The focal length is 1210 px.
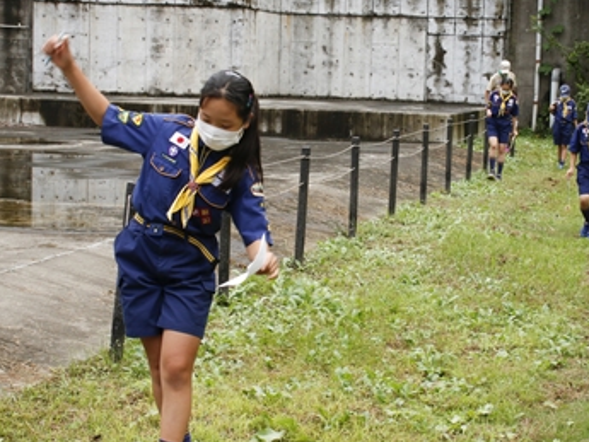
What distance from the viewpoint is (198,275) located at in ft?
16.9

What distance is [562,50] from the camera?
2958 centimetres

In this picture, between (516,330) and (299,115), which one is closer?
(516,330)

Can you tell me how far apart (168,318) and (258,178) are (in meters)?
0.71

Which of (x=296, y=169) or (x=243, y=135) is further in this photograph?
(x=296, y=169)

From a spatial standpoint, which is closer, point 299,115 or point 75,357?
point 75,357

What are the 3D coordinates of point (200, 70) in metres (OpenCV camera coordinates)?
(-2.16, -3.47, 27.97)

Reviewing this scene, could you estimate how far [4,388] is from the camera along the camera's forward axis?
689 cm

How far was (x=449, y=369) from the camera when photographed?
7.43m

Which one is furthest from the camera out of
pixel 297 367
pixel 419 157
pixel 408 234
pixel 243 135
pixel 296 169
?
pixel 419 157

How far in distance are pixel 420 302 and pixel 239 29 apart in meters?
19.4

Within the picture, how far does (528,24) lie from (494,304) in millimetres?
21655

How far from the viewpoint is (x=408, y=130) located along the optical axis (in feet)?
80.6

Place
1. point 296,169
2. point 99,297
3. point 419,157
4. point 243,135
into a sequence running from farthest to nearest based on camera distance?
point 419,157
point 296,169
point 99,297
point 243,135

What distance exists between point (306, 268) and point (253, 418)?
4.55m

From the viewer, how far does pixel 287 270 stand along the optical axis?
34.6ft

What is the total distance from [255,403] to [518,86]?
24608 mm

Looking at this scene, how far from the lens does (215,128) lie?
4.96m

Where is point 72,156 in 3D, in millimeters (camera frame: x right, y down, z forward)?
(-3573, -1049, 19695)

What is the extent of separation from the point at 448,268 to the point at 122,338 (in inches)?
174

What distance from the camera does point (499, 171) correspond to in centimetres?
1963

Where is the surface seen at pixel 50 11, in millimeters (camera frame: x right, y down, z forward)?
(-5660, -4880, 28320)

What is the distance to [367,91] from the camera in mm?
30655
